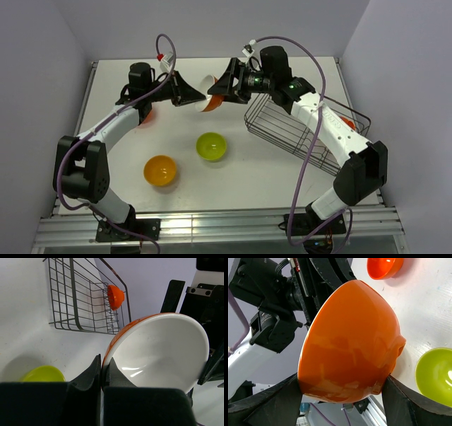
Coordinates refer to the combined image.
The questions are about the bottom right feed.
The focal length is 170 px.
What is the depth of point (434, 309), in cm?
37.2
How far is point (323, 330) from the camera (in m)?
0.105
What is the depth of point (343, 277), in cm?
19.9
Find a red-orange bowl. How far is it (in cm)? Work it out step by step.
Position in the image: (384, 263)
Endpoints: (366, 266), (401, 266)
Size in pixels = 401 − 366 = 35 px
Actual size ≈ 9.8 cm
Distance = focal length × actual size ÷ size in pixels = 170 × 9.8 ÷ 35 = 47.6 cm
